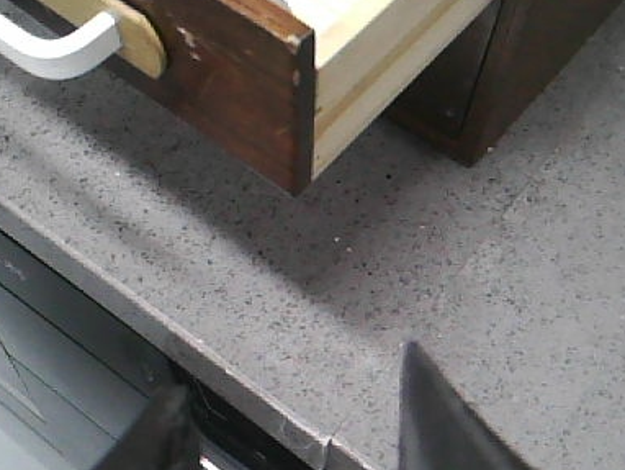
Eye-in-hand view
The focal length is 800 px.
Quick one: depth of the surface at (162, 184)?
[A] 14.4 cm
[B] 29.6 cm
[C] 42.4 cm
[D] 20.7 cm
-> [C]
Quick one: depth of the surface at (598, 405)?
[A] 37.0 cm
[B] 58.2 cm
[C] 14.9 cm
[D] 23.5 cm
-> [A]
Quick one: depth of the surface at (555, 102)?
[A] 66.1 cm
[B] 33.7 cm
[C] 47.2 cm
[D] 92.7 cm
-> [C]
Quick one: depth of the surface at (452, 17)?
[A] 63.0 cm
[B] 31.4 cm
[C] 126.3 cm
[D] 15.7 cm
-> [B]
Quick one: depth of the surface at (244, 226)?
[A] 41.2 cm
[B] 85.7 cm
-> [A]
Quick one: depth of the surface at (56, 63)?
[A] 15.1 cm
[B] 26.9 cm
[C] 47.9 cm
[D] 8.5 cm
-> [B]
